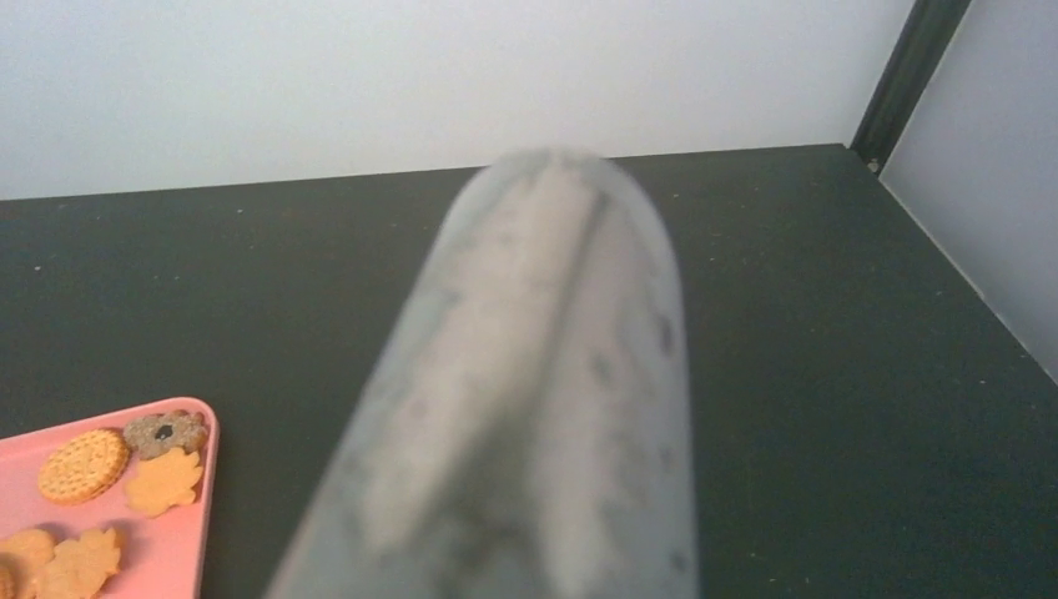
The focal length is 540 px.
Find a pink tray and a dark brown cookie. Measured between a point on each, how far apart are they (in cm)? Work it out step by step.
Pink tray: pixel (164, 548), depth ≈ 29.9 cm
Dark brown cookie: pixel (156, 433), depth ≈ 34.1 cm
Offset in the image plane ≈ 6.3 cm
Depth offset = 34.1 − 29.9 = 4.2 cm
Straight-line distance = √(offset in the image plane² + depth offset²) = √(6.3² + 4.2²) = 7.6 cm
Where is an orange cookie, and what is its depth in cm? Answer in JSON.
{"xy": [82, 468], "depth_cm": 32.6}
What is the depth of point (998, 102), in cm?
43.9
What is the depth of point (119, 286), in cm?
45.3
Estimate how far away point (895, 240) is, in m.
0.452
